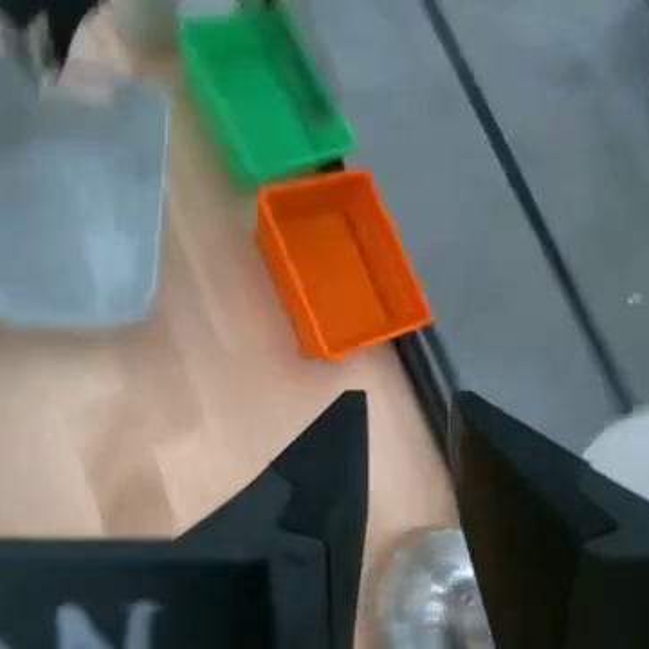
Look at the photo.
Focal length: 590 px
In this image, the grey basket @ (45, 260) sits on the gripper's left.
The forward distance from the fingertips along the gripper's axis to the grey basket @ (45, 260) is 35.0 cm.
